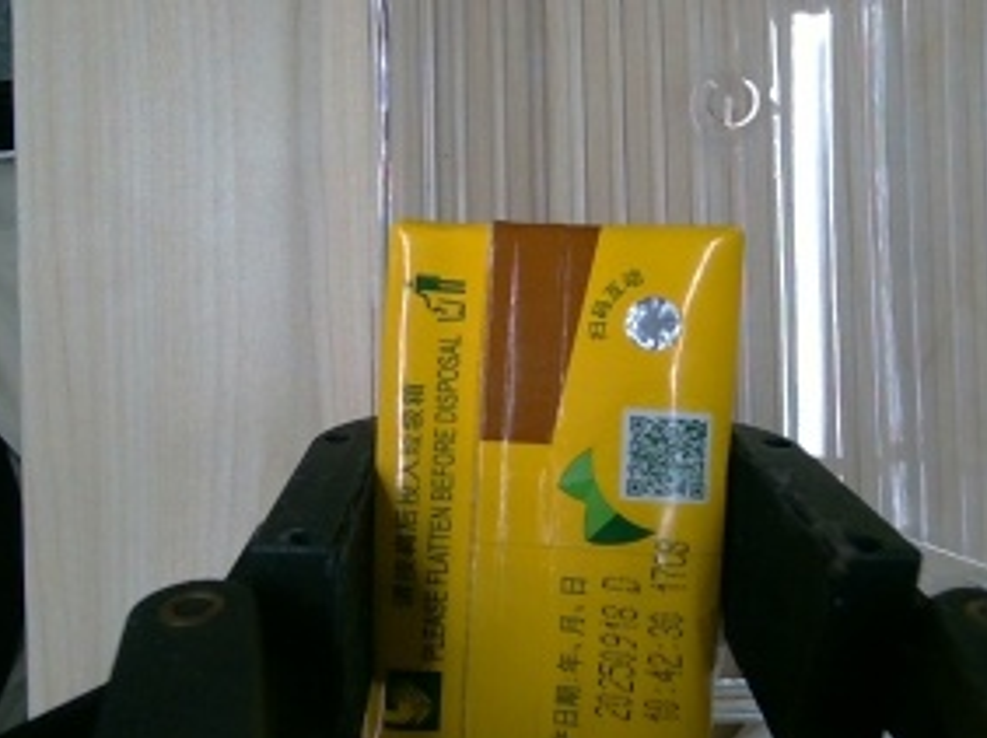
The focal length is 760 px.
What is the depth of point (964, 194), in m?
0.193
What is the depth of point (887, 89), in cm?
19.5
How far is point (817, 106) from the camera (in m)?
0.195
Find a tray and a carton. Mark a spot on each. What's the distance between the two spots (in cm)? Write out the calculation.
Tray: at (918, 264), depth ≈ 19.3 cm
Carton: at (554, 501), depth ≈ 6.9 cm
Gap across the image ≈ 11.7 cm
Depth gap = 19.3 - 6.9 = 12.4 cm
Distance = √(gap across the image² + depth gap²) = √(11.7² + 12.4²) = 17.0 cm
